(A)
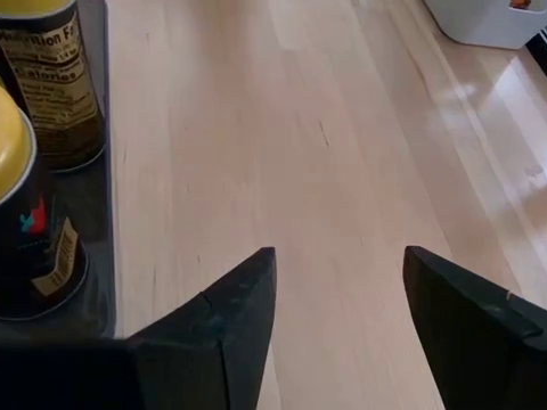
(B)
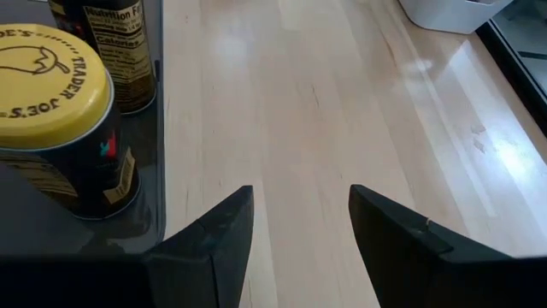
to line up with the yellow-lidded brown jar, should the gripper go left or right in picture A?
Left.

